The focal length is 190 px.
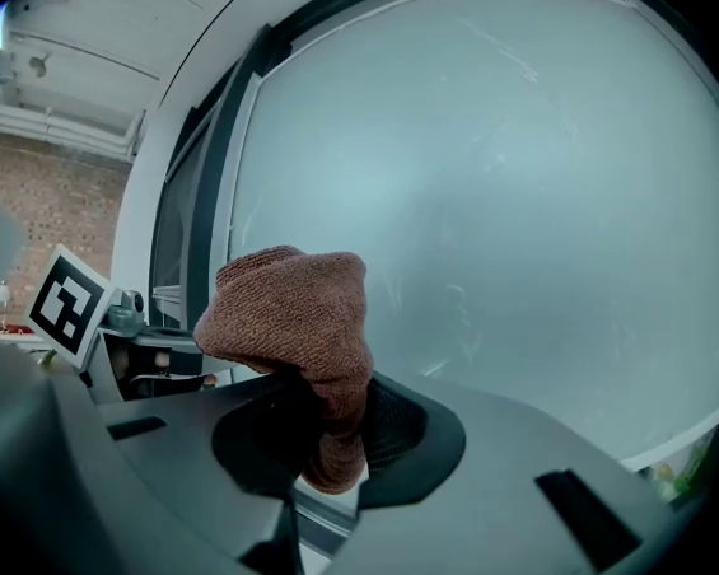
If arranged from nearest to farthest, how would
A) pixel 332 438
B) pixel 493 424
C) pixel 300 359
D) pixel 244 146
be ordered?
pixel 300 359
pixel 332 438
pixel 493 424
pixel 244 146

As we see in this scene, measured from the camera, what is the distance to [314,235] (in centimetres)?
33.6

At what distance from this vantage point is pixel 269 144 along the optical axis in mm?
423

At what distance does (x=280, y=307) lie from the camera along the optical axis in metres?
0.068

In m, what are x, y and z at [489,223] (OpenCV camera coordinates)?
(0.166, -0.079, 0.213)

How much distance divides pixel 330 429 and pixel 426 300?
20.0 cm

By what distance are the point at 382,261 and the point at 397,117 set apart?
0.259 meters

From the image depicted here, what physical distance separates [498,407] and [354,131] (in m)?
0.501

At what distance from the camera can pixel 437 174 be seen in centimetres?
24.0

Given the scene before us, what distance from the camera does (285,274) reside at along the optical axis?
0.236 ft

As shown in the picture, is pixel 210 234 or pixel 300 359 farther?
pixel 210 234

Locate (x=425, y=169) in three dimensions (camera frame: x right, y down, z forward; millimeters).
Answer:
(100, -170, 247)

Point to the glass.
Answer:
(510,180)

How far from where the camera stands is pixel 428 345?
0.248 m

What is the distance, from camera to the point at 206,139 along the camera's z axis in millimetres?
404

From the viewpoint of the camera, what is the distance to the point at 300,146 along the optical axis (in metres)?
0.363

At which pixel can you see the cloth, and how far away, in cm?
(300, 313), 7.1 cm

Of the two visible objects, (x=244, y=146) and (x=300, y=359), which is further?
(x=244, y=146)

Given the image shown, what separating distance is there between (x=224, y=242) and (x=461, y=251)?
0.587 m
